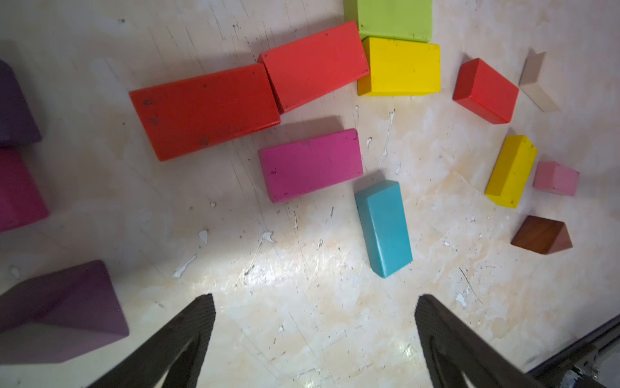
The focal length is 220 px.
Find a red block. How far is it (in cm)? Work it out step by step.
Location: (199, 112)
Opposite edges: (143, 127), (271, 88)
Size in the image = √((271 - 143)² + (127 - 88)²) = 134 px
True size ≈ 6.0 cm
Depth = focal length × true size / size in the image = 220 × 6.0 / 134 = 9.9 cm
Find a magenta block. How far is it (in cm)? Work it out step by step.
Location: (304, 166)
Opposite edges: (307, 140), (318, 189)
Size in the image = √((318 - 307)² + (189 - 140)²) = 50 px
True size ≈ 2.7 cm
Depth = focal length × true size / size in the image = 220 × 2.7 / 50 = 11.9 cm
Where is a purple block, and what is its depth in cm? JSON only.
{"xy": [61, 317], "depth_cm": 8.1}
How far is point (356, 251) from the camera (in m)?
0.162
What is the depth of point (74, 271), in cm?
9.7
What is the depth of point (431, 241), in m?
0.194
